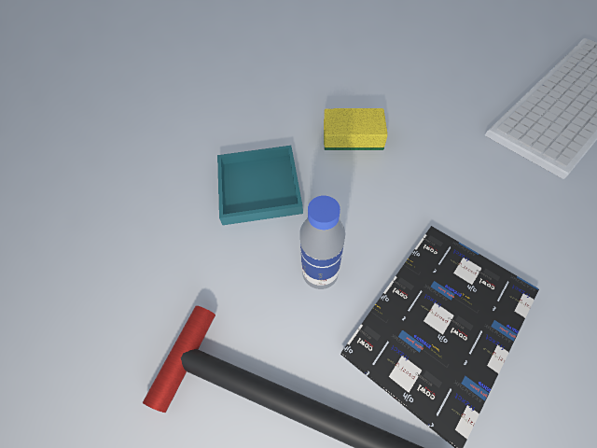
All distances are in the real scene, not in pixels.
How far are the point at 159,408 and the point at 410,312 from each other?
29.4cm

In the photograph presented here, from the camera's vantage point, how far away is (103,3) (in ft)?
2.682

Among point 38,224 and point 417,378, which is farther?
point 38,224

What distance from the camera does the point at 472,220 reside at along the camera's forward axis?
0.465 m

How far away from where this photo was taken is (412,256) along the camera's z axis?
0.428 meters

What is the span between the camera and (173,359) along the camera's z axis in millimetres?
359

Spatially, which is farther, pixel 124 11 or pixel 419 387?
pixel 124 11

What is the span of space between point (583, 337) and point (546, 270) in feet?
0.276

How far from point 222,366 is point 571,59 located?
31.14 inches

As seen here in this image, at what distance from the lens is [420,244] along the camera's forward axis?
43.7 centimetres

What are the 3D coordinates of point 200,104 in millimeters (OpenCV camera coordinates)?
(-182, -222, 612)

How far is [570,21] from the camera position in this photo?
2.321ft

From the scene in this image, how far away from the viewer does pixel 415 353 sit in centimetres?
36.8

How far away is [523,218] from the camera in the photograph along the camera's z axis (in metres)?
0.464

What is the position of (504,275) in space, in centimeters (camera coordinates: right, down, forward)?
(25.5, 6.4, 41.0)

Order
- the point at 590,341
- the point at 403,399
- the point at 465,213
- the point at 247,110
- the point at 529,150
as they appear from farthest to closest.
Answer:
the point at 247,110 > the point at 529,150 > the point at 465,213 > the point at 590,341 > the point at 403,399

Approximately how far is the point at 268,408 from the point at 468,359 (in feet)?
0.733
